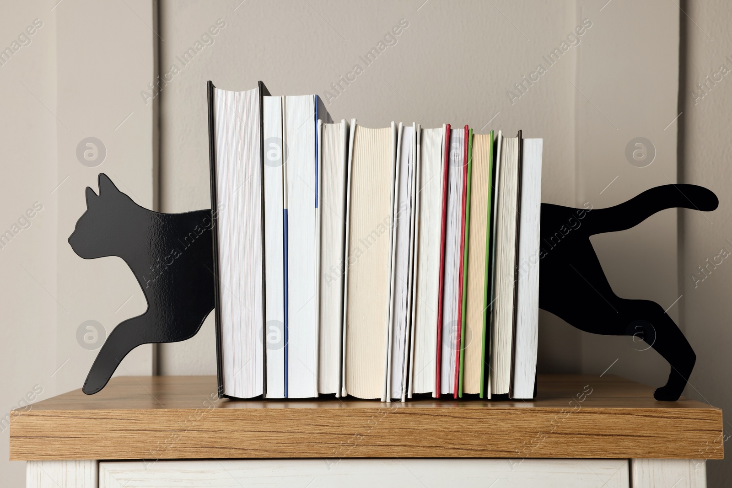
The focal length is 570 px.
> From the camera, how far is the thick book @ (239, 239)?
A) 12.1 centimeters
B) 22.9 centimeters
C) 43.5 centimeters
C
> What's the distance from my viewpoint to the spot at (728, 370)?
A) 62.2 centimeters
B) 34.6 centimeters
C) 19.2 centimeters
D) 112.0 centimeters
A
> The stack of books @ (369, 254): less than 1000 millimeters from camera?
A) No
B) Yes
B
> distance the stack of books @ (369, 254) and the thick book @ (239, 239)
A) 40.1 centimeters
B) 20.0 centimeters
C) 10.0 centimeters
C
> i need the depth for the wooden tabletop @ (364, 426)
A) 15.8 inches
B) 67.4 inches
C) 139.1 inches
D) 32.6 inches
A
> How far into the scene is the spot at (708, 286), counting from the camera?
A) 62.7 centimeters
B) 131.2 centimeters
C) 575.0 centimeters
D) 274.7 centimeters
A
